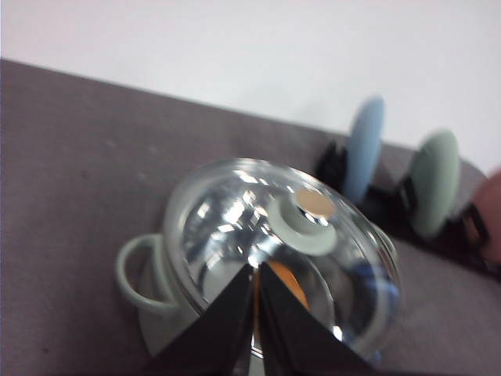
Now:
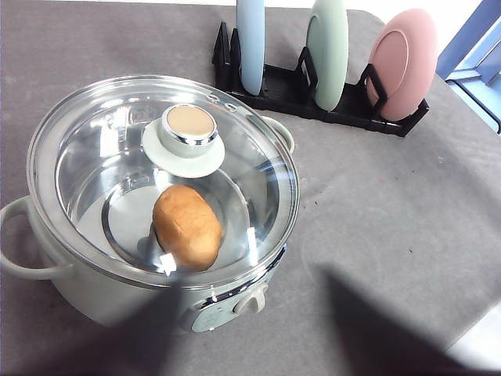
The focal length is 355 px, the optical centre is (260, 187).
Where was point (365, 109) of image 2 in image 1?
[462, 246]
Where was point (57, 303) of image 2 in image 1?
[134, 350]
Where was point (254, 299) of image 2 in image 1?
out of view
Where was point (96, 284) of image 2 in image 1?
hidden
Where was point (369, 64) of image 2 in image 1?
[472, 207]
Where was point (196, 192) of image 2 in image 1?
[293, 274]
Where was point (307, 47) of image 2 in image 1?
[409, 175]
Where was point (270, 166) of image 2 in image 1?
[370, 272]
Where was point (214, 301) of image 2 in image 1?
out of view
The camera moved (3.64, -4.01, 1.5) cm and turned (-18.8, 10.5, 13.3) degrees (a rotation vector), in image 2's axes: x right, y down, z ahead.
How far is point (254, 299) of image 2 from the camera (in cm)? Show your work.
Match in image 1: out of view, so can't triangulate
Depth by eye ≈ 32.2 cm
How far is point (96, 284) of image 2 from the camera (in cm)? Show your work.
Match in image 1: hidden, so can't triangulate
Depth by eye ≈ 27.0 cm
